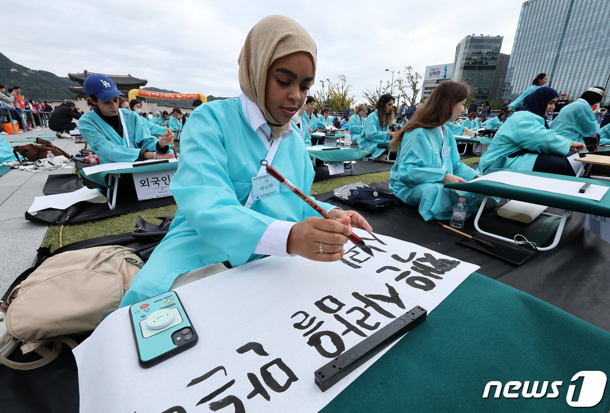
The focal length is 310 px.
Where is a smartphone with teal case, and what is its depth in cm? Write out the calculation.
Location: (160, 328)
Edges: (156, 363), (164, 292)
Size in pixels = sqrt((164 - 156)**2 + (363 - 292)**2) = 71 px
Actual size ~ 12.6 cm
Depth = focal length * actual size / size in pixels = 310 * 12.6 / 71 = 55.0 cm
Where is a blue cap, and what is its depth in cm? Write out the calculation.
Location: (100, 87)
Edges: (85, 81), (123, 95)
Size in pixels = sqrt((123 - 85)**2 + (95 - 81)**2) = 40 px
Actual size ~ 22.1 cm
Depth = focal length * actual size / size in pixels = 310 * 22.1 / 40 = 171.3 cm
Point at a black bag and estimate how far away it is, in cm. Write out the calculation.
Location: (365, 196)
Edges: (333, 191), (399, 201)
Size in pixels = sqrt((399 - 333)**2 + (201 - 191)**2) = 67 px
Actual size ~ 39.4 cm
Depth = focal length * actual size / size in pixels = 310 * 39.4 / 67 = 182.3 cm
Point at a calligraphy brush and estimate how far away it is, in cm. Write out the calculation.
Location: (313, 204)
Edges: (260, 162), (373, 254)
Size in pixels = sqrt((373 - 260)**2 + (254 - 162)**2) = 146 px
Actual size ~ 30.4 cm
Depth = focal length * actual size / size in pixels = 310 * 30.4 / 146 = 64.5 cm
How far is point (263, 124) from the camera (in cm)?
81.2
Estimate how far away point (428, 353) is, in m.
0.546
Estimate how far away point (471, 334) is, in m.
0.568
